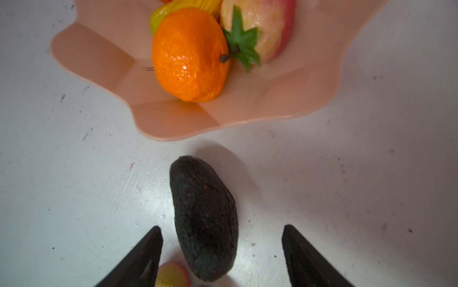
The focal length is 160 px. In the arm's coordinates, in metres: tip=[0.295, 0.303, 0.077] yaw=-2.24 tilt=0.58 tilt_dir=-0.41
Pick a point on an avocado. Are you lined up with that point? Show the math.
Avocado: at (204, 202)
Where the gripper would land: (225, 218)
Offset right in the image ~ -0.016 m
Offset up in the image ~ 0.011 m
Image right, in the arm's axes = (cos(yaw), sin(yaw)) = (cos(-2.24), sin(-2.24)) = (-0.620, -0.784)
Image up, in the arm's axes = (-sin(yaw), cos(yaw)) = (0.784, -0.620)
Move = offset right * image right + offset up * image up = -0.016 * (-0.620, -0.784) + 0.011 * (0.784, -0.620) = (0.019, 0.006) m
New position = tip + move = (0.295, 0.303) + (0.019, 0.006) = (0.314, 0.309) m
Distance to move = sqrt(0.019**2 + 0.006**2) = 0.01992 m
Lined up (within 0.02 m)? 0.01992 < 0.02, so yes
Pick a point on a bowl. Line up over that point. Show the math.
Bowl: at (101, 48)
Where the gripper would land: (225, 218)
Offset right in the image ~ -0.114 m
Offset up in the image ~ 0.136 m
Image right, in the arm's axes = (cos(yaw), sin(yaw)) = (cos(-2.24), sin(-2.24)) = (-0.620, -0.784)
Image up, in the arm's axes = (-sin(yaw), cos(yaw)) = (0.784, -0.620)
Move = offset right * image right + offset up * image up = -0.114 * (-0.620, -0.784) + 0.136 * (0.784, -0.620) = (0.177, 0.005) m
New position = tip + move = (0.295, 0.303) + (0.177, 0.005) = (0.472, 0.308) m
Distance to move = sqrt(0.177**2 + 0.005**2) = 0.177 m
Already lined up (within 0.02 m)? 0.177 >= 0.02, so no
